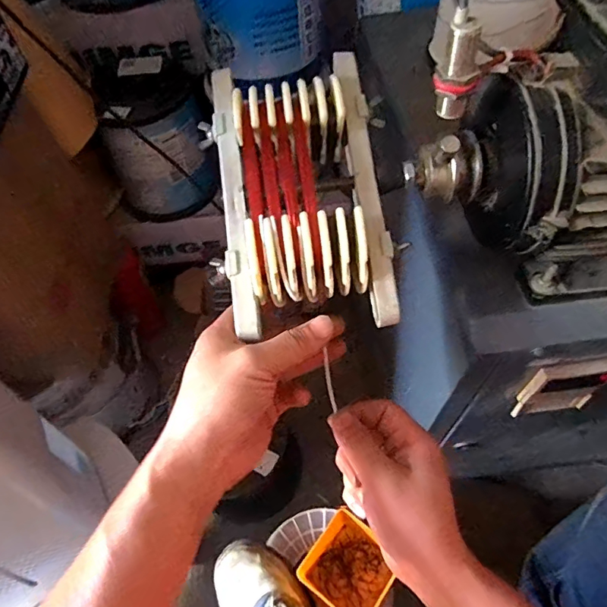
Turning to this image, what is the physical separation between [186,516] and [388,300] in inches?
6.98

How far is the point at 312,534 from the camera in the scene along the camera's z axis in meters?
0.694

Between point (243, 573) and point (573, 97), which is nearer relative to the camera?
point (573, 97)

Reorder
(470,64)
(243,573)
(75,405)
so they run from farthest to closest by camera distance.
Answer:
1. (75,405)
2. (243,573)
3. (470,64)

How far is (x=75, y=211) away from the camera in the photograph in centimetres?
69.1

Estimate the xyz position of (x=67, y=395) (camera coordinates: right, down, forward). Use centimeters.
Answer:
(-39.4, 15.4, 77.6)

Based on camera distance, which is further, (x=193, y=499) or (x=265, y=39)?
(x=265, y=39)

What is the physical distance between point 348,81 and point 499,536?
84.1cm

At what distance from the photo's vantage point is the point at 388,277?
0.314 metres

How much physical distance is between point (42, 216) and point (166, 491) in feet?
1.687

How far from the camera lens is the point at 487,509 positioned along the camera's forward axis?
2.840 feet

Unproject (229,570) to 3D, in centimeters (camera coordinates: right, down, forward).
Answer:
(-10.0, 36.1, 62.9)

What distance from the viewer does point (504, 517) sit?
85.4 centimetres

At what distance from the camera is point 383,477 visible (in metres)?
0.305

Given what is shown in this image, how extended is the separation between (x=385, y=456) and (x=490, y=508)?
26.69 inches

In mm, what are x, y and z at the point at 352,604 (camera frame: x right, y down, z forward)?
(67, 409, 631)

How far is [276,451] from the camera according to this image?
771mm

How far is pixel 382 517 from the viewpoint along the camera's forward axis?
298mm

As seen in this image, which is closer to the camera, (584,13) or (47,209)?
(584,13)

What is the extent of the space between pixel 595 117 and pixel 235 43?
0.514 meters

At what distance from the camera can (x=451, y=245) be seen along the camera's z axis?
1.314 ft

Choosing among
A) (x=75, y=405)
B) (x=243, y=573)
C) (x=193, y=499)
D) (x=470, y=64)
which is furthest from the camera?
(x=75, y=405)
